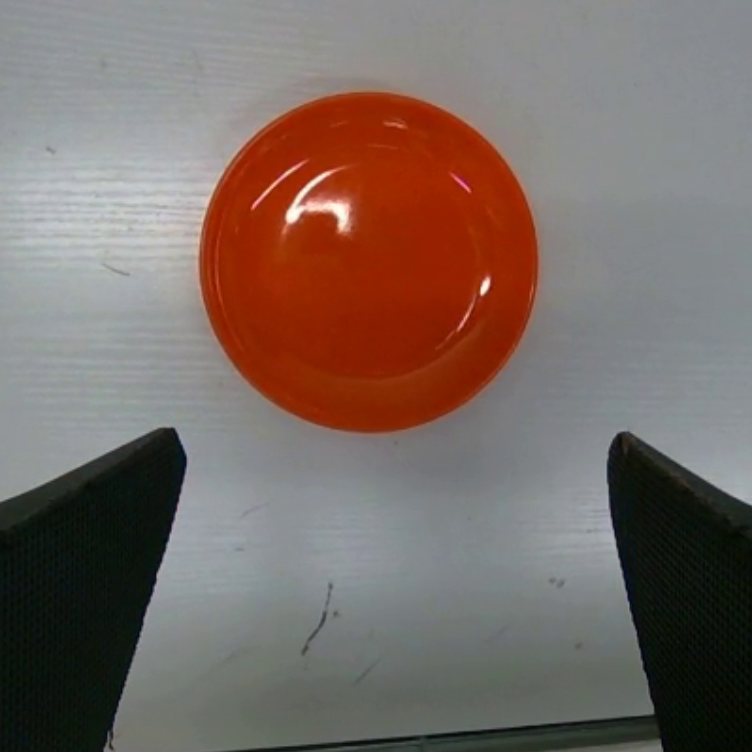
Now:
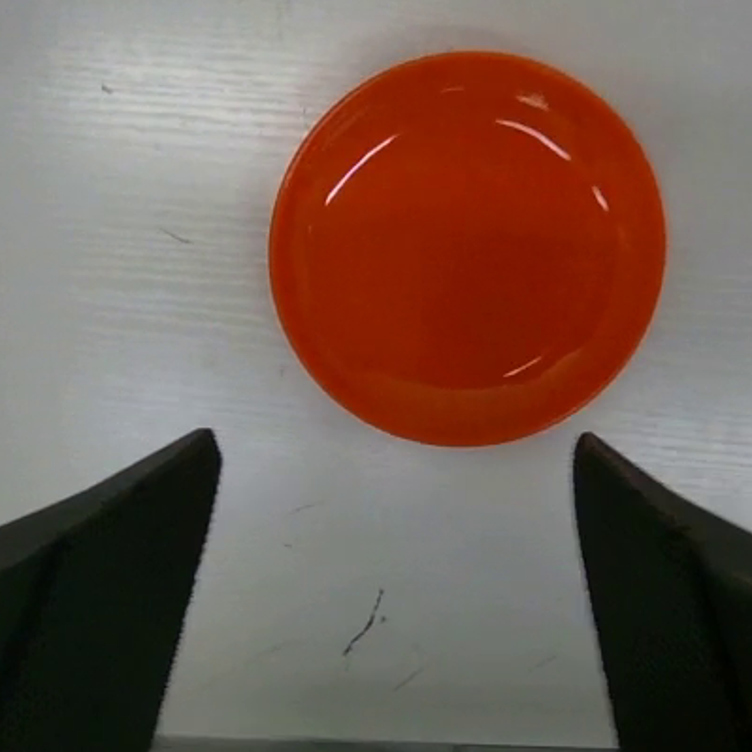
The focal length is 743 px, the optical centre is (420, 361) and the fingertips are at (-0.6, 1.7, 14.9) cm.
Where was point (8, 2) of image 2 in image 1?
out of view
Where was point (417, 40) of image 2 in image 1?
[316, 90]
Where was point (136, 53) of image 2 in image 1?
[73, 119]
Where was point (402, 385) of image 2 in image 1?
[326, 380]
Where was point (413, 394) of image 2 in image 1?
[337, 387]
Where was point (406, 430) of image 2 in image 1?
[332, 419]
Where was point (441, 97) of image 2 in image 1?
[341, 131]
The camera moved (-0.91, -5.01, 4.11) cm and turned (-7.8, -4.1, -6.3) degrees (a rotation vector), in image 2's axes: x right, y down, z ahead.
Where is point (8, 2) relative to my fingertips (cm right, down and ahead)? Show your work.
Match in image 1: out of view, so can't triangulate
Estimated depth ≈ 26.0 cm
Right of the camera ≈ -14.6 cm
Down from the camera ≈ -12.7 cm
Offset = (right, down, depth) - fingertips = (-14.6, -12.7, 26.0) - (-0.6, 1.7, 14.9) = (-14.0, -14.4, 11.1) cm
Between the fingers? no
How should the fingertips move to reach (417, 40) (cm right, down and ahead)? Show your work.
Match in image 1: (316, 90)
Lens distortion: small
With the camera's turn undone = (316, 90) rotated by (7.8, 4.1, 6.3) degrees = (403, -37)
Parallax in y = -37 - 40 = -77 px
Pixels from centre = -37 - 361 = -398 px
Depth = (focal length * move down - pixels from centre * move ahead) / parallax = (743 * (-5.01) - (-398) * 4.11) / (-77) = (-3722.43 - (-1635.78)) / (-77) = -2086.65 / (-77) = 27.1 cm
Right of the camera = (x - centre x) * depth / focal length = (417 - 420) * 27.1 / 743 = -0.1 cm
Down from the camera = (y - centre y) * depth / focal length = (40 - 361) * 27.1 / 743 = -11.7 cm
Offset = (right, down, depth) - fingertips = (-0.1, -11.7, 27.1) - (-0.6, 1.7, 14.9) = (0.5, -13.4, 12.2) cm
Between the fingers? no
